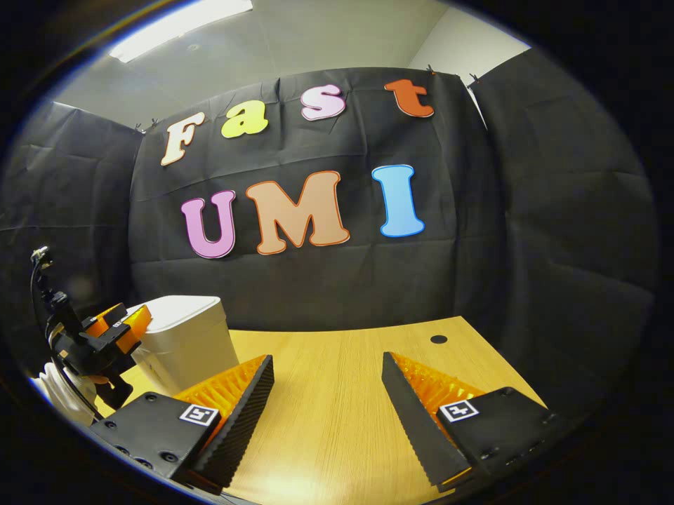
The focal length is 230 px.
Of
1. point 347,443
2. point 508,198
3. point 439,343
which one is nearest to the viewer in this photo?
point 347,443

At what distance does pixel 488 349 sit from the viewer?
19.19 inches

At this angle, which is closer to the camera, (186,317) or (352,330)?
(186,317)

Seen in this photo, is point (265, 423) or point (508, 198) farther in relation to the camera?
point (508, 198)

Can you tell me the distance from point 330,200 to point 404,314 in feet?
1.822

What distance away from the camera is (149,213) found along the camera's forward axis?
0.947m

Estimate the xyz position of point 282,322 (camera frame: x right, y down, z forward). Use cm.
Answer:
(-22.1, 32.1, 88.8)

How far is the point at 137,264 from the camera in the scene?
3.180ft

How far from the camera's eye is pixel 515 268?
736 mm

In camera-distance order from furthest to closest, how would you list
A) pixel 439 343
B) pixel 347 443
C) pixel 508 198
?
pixel 508 198 > pixel 439 343 > pixel 347 443

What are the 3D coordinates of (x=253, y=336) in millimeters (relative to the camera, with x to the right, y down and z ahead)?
(-320, 361, 790)

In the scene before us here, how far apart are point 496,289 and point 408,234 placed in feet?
1.516

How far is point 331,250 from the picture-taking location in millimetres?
847

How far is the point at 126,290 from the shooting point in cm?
91.6

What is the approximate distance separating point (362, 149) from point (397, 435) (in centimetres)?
98.1

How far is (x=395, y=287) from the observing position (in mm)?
824

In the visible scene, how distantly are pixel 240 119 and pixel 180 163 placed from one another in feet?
1.331

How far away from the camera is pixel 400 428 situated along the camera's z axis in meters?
0.284

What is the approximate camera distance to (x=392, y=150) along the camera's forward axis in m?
0.804

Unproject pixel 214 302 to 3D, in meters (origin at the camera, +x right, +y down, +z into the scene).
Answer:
(-0.236, 0.106, 0.392)

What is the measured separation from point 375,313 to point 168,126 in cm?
168.4

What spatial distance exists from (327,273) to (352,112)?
0.776 metres

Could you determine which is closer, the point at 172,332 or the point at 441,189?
the point at 172,332
